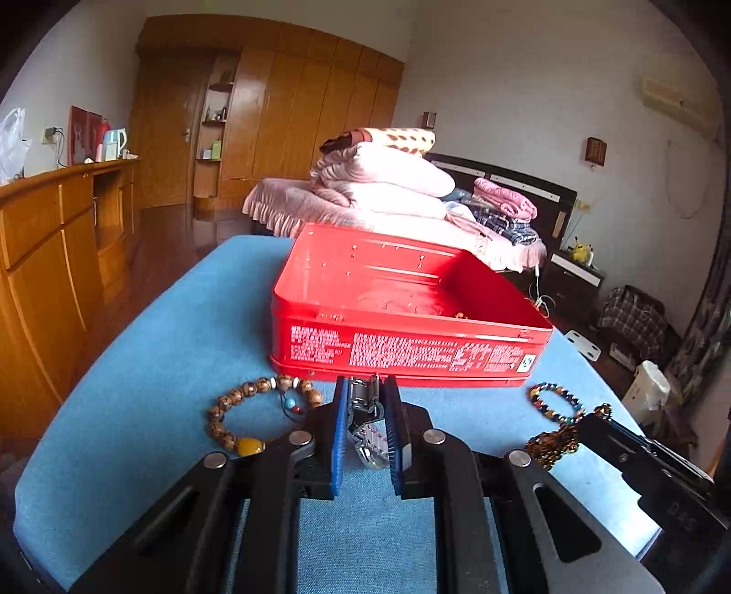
A string stretched from pixel x=166, y=216 to pixel x=147, y=346 would measure 3.29 meters.
Going straight from pixel x=219, y=116 to pixel x=211, y=417 covers 3.59 meters.
The camera depth at pixel x=525, y=285 is 1.96 meters.
Comparing pixel x=334, y=163 and pixel x=166, y=216, the more distant object is pixel x=166, y=216.
Pixel x=219, y=116 appears at a camera distance of 2.35 meters.
